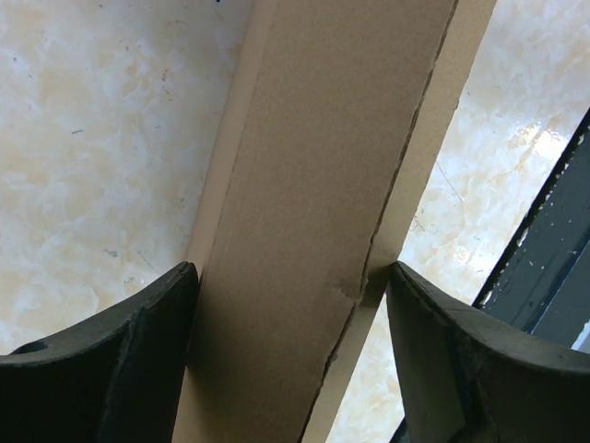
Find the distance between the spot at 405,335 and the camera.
122 mm

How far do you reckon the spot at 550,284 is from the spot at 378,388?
191 mm

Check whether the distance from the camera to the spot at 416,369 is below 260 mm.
yes

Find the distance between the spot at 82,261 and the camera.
300 mm

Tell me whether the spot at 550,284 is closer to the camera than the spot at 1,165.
no

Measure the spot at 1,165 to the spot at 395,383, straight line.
376 mm

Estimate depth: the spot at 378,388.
382 mm

